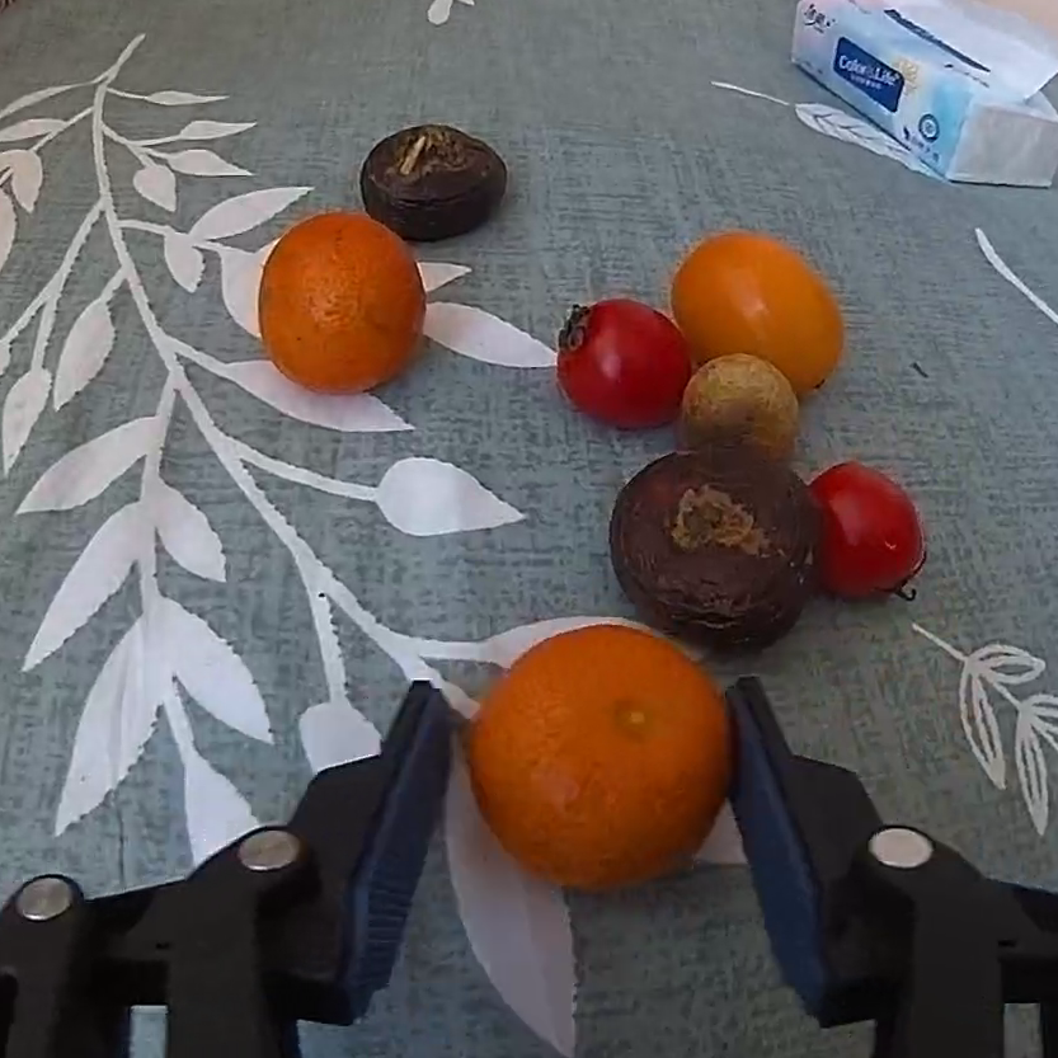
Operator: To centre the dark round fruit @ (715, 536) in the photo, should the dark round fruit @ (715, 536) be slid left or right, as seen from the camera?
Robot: Left.
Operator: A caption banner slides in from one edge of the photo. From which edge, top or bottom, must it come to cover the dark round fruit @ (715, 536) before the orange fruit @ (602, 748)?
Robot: Top.
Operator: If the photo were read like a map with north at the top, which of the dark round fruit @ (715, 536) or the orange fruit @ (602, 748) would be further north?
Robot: The dark round fruit.
